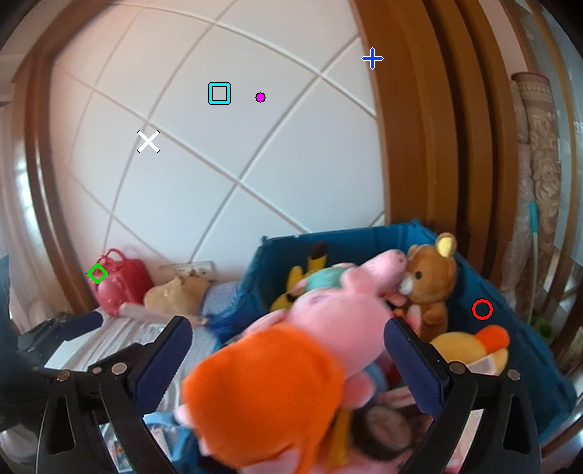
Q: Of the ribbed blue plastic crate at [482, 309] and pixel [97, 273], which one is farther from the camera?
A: Pixel [97, 273].
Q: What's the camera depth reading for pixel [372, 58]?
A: About 0.436m.
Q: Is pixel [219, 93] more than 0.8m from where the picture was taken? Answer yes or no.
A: No.
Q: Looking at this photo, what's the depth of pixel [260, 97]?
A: About 0.599m.
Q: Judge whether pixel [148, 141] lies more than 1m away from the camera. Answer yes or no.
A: No.
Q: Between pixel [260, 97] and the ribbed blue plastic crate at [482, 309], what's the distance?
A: About 0.730m.
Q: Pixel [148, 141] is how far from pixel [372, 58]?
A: About 0.748m.
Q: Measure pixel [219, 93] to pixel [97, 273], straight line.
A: About 0.844m.
